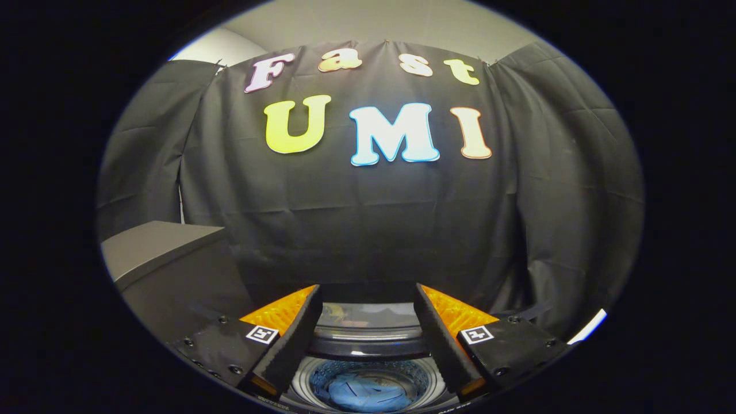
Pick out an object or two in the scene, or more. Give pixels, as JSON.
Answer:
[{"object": "washing machine", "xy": [368, 345]}]

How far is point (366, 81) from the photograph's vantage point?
665 millimetres

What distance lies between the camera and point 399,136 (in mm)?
692

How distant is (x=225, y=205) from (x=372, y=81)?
3.114 feet

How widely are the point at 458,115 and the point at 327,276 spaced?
103.5 centimetres

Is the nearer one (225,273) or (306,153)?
(225,273)

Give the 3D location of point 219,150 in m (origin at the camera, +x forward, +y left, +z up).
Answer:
(0.614, 0.722, 0.350)

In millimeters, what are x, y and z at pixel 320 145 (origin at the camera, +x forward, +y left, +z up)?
(719, 217, 335)

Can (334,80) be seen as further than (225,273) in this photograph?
Yes

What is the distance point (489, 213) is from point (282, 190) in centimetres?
92.5

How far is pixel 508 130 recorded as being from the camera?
668 millimetres

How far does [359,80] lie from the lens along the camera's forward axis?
0.665 m

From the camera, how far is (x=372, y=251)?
0.776 m

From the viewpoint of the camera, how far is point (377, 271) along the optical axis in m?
0.792

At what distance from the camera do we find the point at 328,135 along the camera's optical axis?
711 mm

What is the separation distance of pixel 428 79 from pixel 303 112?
0.631m

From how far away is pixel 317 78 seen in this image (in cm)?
66.2
